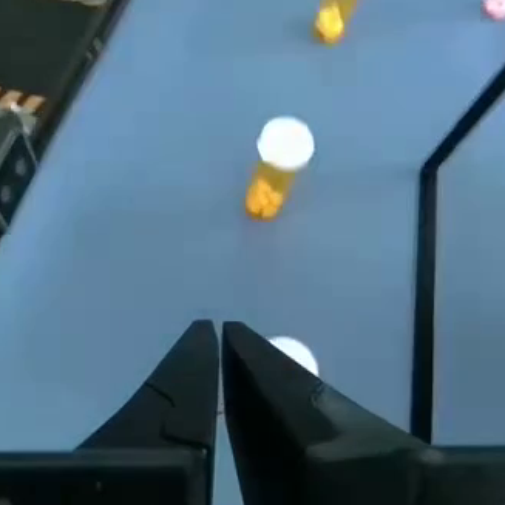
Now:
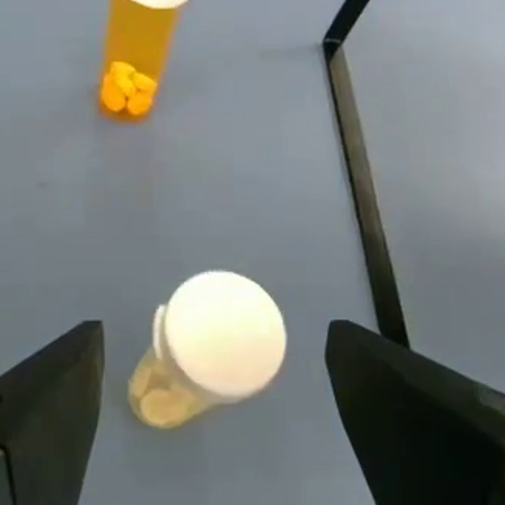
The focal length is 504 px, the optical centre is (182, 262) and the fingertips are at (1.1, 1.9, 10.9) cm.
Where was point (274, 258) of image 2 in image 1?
[341, 323]
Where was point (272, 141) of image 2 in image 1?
[363, 244]
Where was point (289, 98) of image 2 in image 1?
[383, 212]
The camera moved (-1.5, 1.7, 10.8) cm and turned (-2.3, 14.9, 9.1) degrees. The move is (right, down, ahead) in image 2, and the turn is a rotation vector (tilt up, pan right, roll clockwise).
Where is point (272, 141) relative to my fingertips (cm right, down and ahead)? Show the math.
In image 1: (363, 244)
Lens distortion: small
Without the rotation = (363, 244) rotated by (2.3, -14.9, -9.1) degrees = (219, 208)
Shift in y = 208 - 141 = 67 px
Pixels from centre = 208 - 262 = -54 px
Depth = (focal length * move down - pixels from centre * move ahead) / shift = (504 * 1.7 - (-54) * 10.8) / 67 = (856.8 - (-583.2)) / 67 = 1440 / 67 = 21.5 cm
Right of the camera = (x - centre x) * depth / focal length = (272 - 182) * 21.5 / 504 = 3.8 cm
Down from the camera = (y - centre y) * depth / focal length = (141 - 262) * 21.5 / 504 = -5.2 cm
Offset = (right, down, depth) - fingertips = (3.8, -5.2, 21.5) - (1.1, 1.9, 10.9) = (2.7, -7.1, 10.6) cm
Between the fingers? no
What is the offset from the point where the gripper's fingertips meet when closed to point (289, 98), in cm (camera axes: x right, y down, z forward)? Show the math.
In image 1: (383, 212)
Lens distortion: small
Without the rotation = (383, 212) rotated by (2.3, -14.9, -9.1) degrees = (233, 176)
Shift in y = 176 - 98 = 78 px
Pixels from centre = 176 - 262 = -86 px
Depth = (focal length * move down - pixels from centre * move ahead) / shift = (504 * 1.7 - (-86) * 10.8) / 78 = (856.8 - (-928.8)) / 78 = 1785.6 / 78 = 22.9 cm
Right of the camera = (x - centre x) * depth / focal length = (289 - 182) * 22.9 / 504 = 4.9 cm
Down from the camera = (y - centre y) * depth / focal length = (98 - 262) * 22.9 / 504 = -7.5 cm
Offset = (right, down, depth) - fingertips = (4.9, -7.5, 22.9) - (1.1, 1.9, 10.9) = (3.8, -9.4, 12.0) cm
Between the fingers? no
